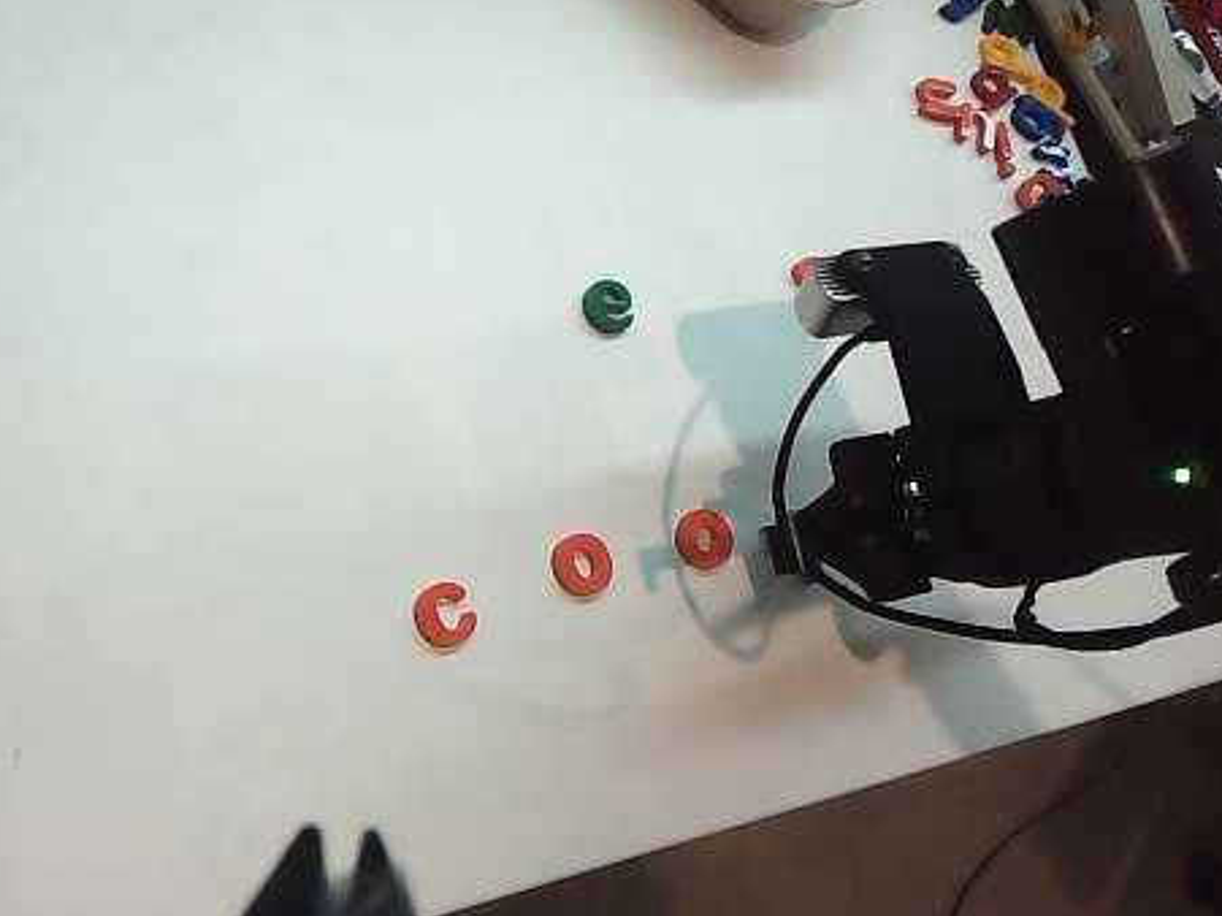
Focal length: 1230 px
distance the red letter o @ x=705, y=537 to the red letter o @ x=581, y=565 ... 6.0 centimeters
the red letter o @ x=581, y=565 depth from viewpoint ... 48.8 centimeters
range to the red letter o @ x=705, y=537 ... 51.2 centimeters
